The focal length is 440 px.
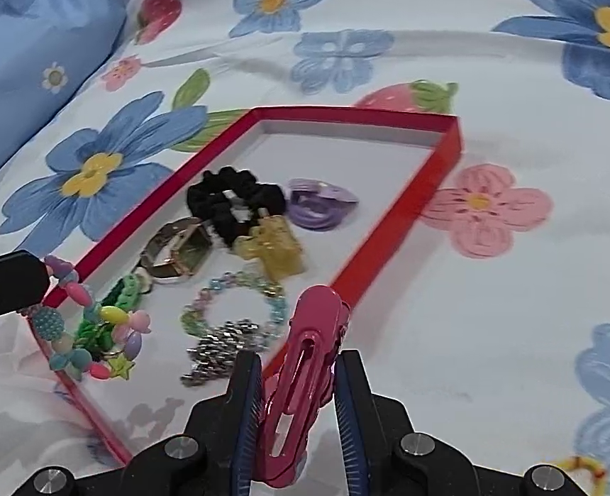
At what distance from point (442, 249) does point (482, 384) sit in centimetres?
8.7

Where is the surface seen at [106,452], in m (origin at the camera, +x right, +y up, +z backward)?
(-0.100, -0.104, -0.188)

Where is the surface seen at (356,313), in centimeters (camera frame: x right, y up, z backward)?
(2.7, -3.5, -22.8)

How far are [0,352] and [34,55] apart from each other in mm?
539

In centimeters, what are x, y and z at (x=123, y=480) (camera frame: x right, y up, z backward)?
(-3.3, -4.2, -6.6)

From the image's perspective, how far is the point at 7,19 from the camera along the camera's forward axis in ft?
2.011

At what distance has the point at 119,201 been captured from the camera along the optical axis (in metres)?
0.385

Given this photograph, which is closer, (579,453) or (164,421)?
(579,453)

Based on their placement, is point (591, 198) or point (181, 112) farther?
point (181, 112)

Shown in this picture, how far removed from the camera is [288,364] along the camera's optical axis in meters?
0.117

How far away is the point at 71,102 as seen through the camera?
0.606 m

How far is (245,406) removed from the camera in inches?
3.73

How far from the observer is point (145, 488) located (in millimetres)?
65

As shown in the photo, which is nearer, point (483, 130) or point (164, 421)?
point (164, 421)

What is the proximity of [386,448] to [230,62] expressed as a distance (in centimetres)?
50.3

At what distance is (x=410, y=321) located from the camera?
0.215 m

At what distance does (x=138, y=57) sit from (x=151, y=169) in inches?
12.23

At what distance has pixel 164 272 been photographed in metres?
0.298

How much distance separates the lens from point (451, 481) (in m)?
0.068

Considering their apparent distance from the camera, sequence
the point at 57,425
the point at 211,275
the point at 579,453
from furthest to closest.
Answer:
the point at 211,275
the point at 57,425
the point at 579,453

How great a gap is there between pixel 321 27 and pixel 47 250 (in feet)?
1.267

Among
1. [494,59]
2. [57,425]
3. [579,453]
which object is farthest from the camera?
[494,59]

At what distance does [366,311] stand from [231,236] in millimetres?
118
